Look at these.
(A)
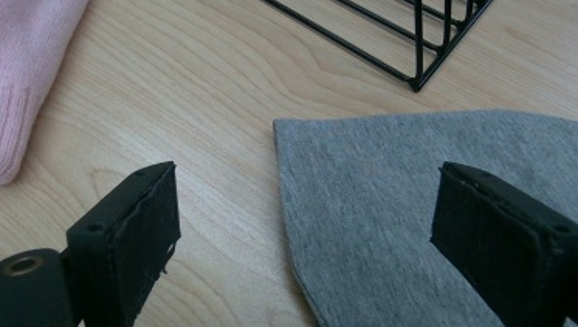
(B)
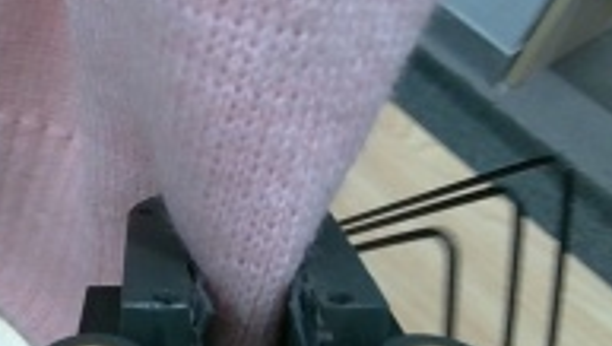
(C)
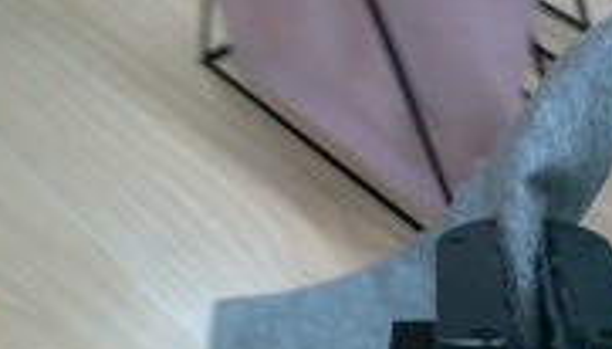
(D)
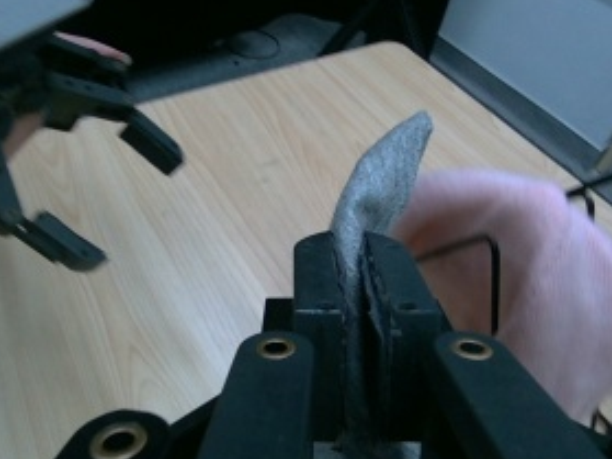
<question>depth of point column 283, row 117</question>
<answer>about 53.9 cm</answer>
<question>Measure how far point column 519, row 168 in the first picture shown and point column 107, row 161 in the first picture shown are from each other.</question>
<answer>about 18.9 cm</answer>
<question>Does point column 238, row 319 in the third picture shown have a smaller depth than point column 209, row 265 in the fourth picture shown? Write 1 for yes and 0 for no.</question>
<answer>1</answer>
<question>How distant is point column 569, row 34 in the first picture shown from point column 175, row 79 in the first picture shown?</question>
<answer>about 24.6 cm</answer>
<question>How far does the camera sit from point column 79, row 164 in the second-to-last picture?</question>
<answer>about 36.0 cm</answer>
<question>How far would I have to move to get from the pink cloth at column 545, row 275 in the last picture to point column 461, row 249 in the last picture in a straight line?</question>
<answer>about 3.6 cm</answer>
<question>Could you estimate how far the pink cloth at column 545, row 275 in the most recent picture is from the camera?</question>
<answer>about 18.6 cm</answer>
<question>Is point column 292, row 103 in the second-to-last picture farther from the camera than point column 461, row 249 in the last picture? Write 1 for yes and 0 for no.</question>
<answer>1</answer>
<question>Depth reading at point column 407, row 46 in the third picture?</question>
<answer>about 24.9 cm</answer>
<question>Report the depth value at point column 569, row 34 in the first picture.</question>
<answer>about 21.9 cm</answer>
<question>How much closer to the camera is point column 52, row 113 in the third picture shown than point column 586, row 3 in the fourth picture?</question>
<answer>91.0 cm</answer>
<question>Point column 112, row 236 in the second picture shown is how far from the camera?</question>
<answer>about 12.3 cm</answer>
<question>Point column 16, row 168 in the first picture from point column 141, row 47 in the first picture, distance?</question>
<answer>about 8.9 cm</answer>
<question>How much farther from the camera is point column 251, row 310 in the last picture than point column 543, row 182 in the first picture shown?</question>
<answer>21.8 cm</answer>
